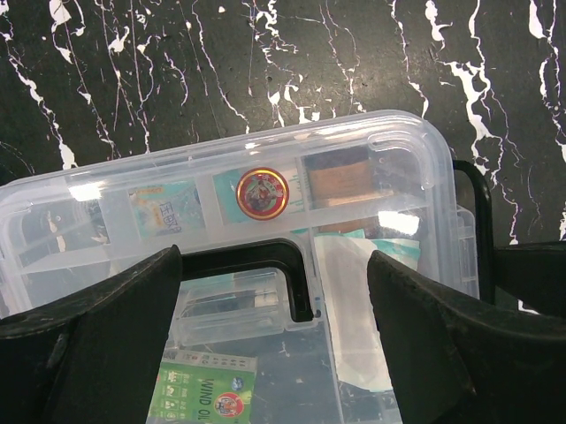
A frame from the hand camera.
### For the green packet at pixel (x=201, y=386), what's the left/right correction for the gripper?
(A) right: 0.036m
(B) left: 0.036m
B

### What is the lateral distance, with direction, from the gripper tips to the dark handle at pixel (x=279, y=253), in meters?
right: 0.003m

